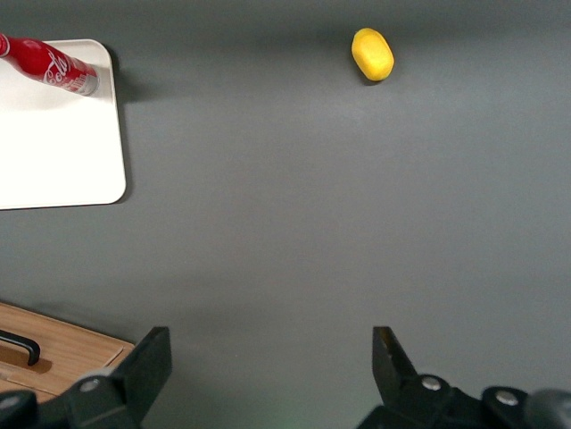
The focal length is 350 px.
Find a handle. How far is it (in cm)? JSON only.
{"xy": [32, 348], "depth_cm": 50.3}
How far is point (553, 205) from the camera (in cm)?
61.7
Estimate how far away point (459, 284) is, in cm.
63.5
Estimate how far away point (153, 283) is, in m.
0.625
